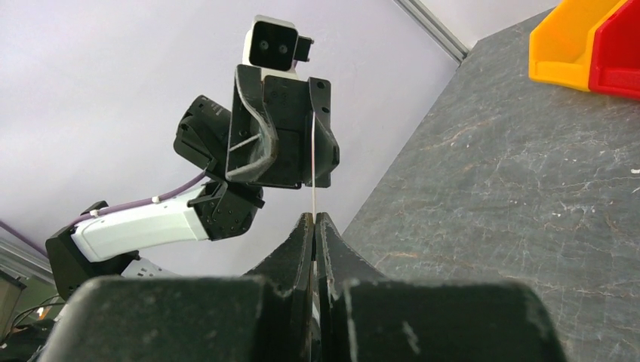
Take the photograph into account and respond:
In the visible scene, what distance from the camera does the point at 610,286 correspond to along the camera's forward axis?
0.891ft

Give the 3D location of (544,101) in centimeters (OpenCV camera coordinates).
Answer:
(33.1, -11.9, 47.3)

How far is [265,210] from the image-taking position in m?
0.816

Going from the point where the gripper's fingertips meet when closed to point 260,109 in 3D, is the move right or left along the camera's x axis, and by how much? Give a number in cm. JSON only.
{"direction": "left", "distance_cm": 4.2}

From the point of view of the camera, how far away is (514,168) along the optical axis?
0.444m

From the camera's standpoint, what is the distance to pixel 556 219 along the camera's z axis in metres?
0.348

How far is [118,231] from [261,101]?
295 millimetres

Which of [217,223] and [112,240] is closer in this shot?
[217,223]

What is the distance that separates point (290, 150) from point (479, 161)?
1.198 ft

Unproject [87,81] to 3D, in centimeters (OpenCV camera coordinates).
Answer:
(-48.4, -21.1, 67.6)

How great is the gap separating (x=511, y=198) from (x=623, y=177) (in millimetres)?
115

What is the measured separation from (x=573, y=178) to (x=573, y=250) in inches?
3.62

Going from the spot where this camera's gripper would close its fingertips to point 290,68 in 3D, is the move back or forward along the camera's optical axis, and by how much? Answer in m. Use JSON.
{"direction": "forward", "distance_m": 0.169}

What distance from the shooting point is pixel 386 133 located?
86.2 cm

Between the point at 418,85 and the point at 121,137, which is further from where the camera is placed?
the point at 418,85

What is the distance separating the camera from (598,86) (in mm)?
362

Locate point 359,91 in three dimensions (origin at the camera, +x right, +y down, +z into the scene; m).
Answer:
(0.105, -0.232, 0.832)

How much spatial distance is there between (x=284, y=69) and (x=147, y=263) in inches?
14.72

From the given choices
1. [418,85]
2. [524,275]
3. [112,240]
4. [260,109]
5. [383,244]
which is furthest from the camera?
[418,85]

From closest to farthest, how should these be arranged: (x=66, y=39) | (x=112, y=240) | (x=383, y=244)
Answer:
(x=112, y=240) → (x=383, y=244) → (x=66, y=39)

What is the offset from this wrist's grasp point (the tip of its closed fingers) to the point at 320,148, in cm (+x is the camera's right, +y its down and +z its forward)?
(0.3, -4.2, 8.9)

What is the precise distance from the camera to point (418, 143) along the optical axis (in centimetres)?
73.6

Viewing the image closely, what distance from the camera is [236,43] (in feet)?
2.438

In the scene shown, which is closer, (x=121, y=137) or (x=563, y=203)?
(x=563, y=203)

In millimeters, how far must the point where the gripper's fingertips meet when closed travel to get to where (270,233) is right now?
696

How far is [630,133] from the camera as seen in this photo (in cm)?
33.7

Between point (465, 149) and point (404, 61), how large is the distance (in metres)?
0.384
